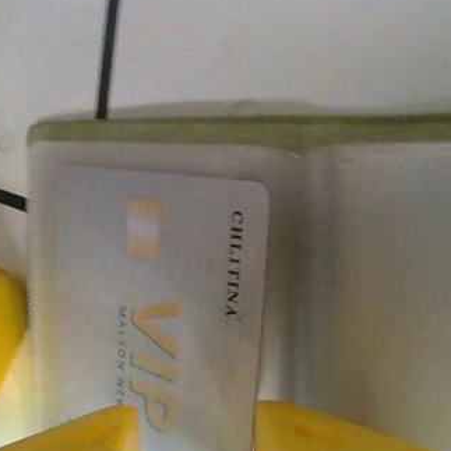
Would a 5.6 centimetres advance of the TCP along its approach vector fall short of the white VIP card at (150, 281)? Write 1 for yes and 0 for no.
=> 0
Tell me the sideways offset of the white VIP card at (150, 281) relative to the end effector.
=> Best guess: 0.9 centimetres left.
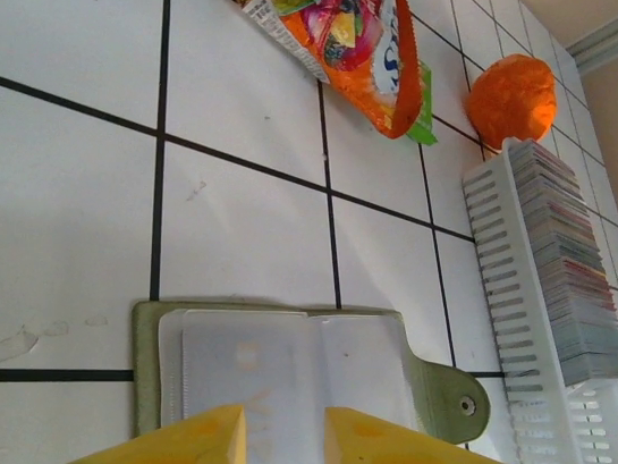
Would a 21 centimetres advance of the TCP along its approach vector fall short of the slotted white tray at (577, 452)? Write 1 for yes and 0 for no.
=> 0
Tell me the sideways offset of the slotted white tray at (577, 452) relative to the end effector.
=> Best guess: 17.7 centimetres right.
